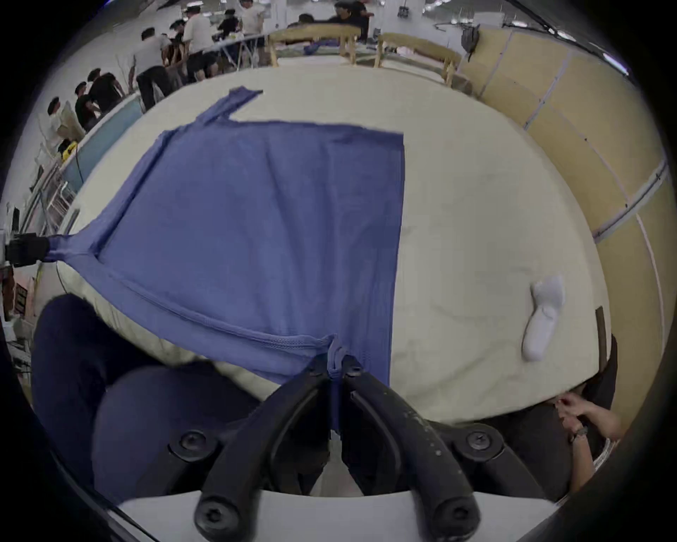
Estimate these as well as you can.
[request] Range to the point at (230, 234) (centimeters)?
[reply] 19.5 cm
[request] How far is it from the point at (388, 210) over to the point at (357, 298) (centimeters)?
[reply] 11.5 cm
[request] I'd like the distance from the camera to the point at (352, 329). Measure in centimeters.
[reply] 17.1 cm
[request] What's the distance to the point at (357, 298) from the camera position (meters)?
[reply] 0.183 m
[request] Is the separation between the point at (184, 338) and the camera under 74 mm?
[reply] No
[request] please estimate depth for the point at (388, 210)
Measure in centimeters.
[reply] 22.6 cm
